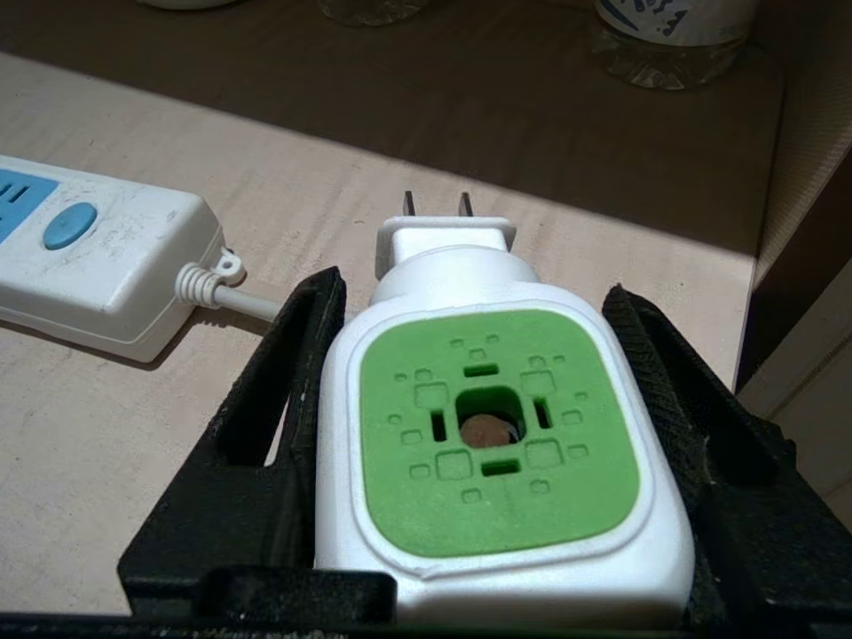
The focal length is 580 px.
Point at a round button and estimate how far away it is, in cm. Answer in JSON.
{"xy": [76, 216], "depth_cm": 18.6}
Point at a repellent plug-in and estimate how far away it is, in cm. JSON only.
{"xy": [526, 529], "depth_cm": 6.6}
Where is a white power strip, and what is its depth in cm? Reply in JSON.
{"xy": [57, 249], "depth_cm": 17.9}
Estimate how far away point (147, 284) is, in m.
0.177
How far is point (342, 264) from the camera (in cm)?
21.0
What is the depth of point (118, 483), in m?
0.156
